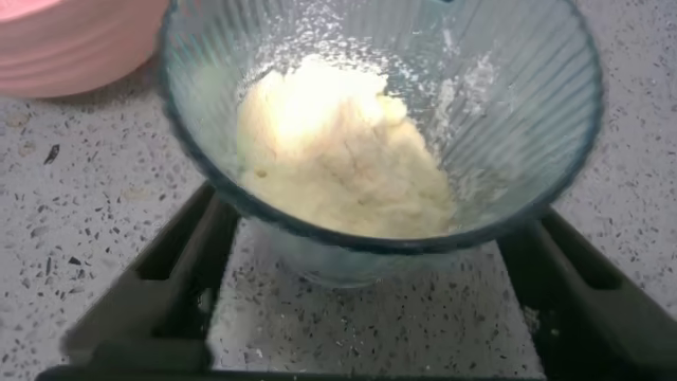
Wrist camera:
Prompt: Distance of the spot at 636,344 from the lens? Reply in plain English.
Response: About 65mm from the camera.

Prompt: Distance of the spot at 670,195 from the lens? Reply in plain English.
Response: About 181mm from the camera.

Prompt: Distance of the spot at 146,48 from the lens? Reply in plain English.
Response: About 157mm from the camera.

Prompt: Distance of the spot at 177,176 from the lens? Reply in plain English.
Response: About 168mm from the camera.

Prompt: Distance of the spot at 581,196 from the lens? Reply in plain English.
Response: About 177mm from the camera.

